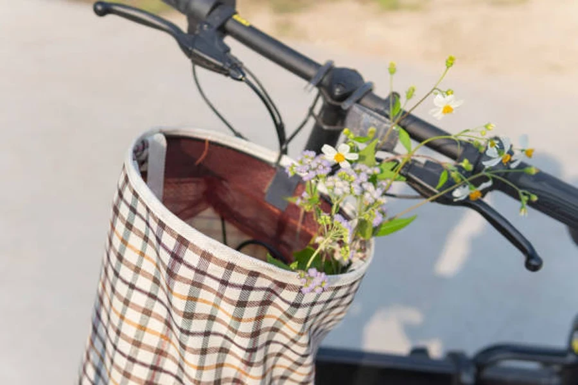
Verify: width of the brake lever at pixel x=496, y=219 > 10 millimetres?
Yes

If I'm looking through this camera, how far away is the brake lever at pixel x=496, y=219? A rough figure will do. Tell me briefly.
Around 938 millimetres.

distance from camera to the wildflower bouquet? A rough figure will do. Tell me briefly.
About 894 millimetres.

